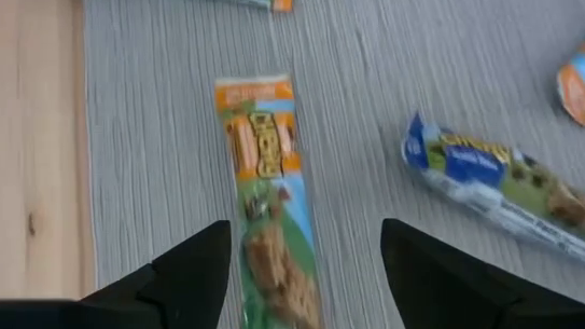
Query: Which object, the blue bar at <501, 182> or point <153, 55>, has more distance to the camera?
Result: Point <153, 55>.
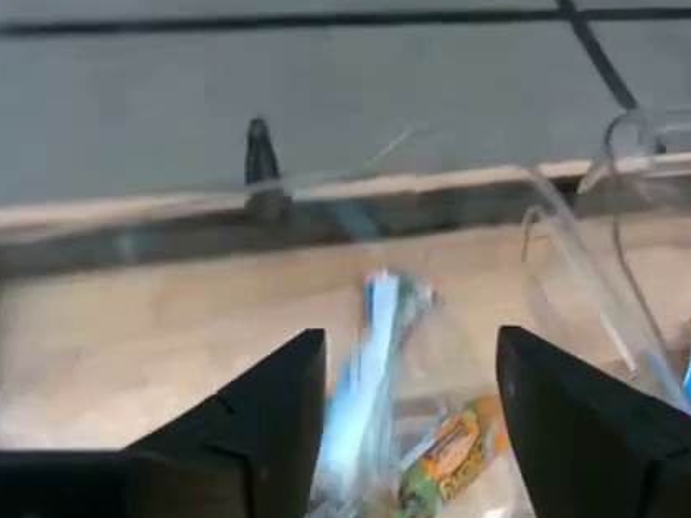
Query: Which object, point <551, 180> or point <426, 358>, has more distance to the camera?
Result: Point <551, 180>.
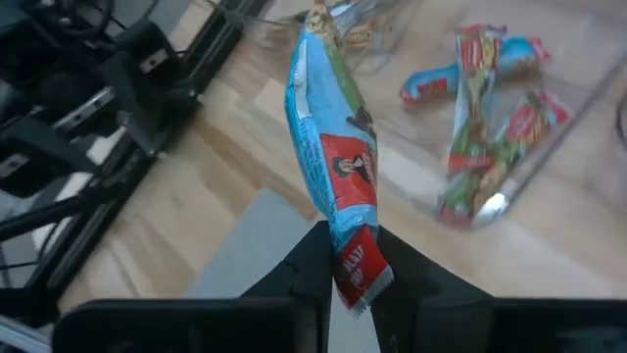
Query: Which object, the blue granola bar at <327, 148> or point <191, 292>, has more distance to the camera?
Result: Point <191, 292>.
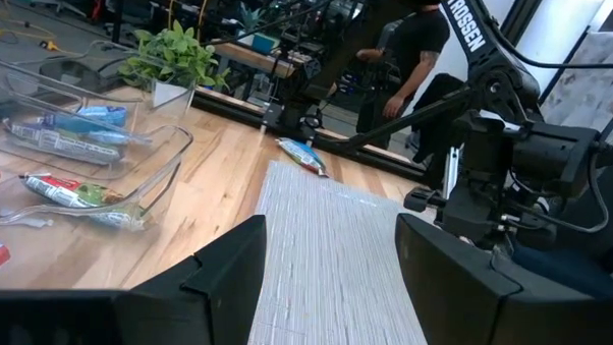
Query: Which object, point <38, 207> or point <482, 179>, has more distance to the camera?
Result: Point <482, 179>.
